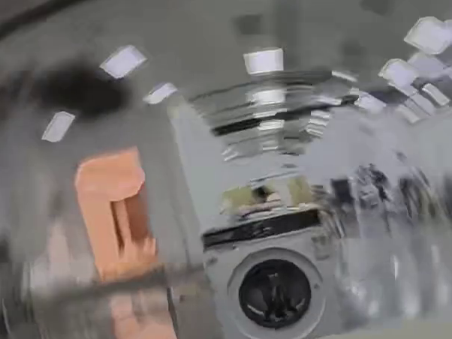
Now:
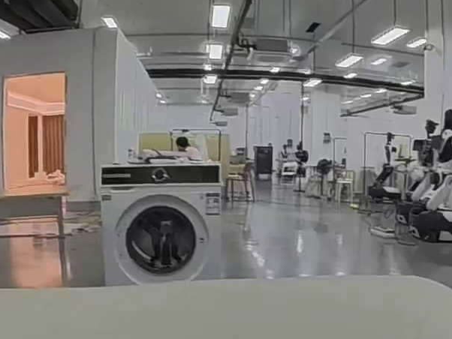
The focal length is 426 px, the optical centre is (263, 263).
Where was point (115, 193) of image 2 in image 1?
[220, 256]
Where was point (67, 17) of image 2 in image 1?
[118, 98]
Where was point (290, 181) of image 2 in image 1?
[375, 207]
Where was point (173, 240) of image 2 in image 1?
[285, 291]
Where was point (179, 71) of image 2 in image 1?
[242, 124]
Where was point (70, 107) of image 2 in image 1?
[147, 182]
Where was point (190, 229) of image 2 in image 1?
[302, 278]
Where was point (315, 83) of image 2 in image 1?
[371, 102]
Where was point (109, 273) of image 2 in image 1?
[228, 335]
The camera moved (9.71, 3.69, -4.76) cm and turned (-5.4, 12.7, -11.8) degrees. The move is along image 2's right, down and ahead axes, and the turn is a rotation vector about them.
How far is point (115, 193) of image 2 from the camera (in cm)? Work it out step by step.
Same point in image 1: (220, 256)
Lens distortion: too large to triangulate
Depth ≈ 194.6 cm
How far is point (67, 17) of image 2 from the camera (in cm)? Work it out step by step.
Same point in image 1: (118, 98)
Lens distortion: too large to triangulate
Depth ≈ 551.6 cm
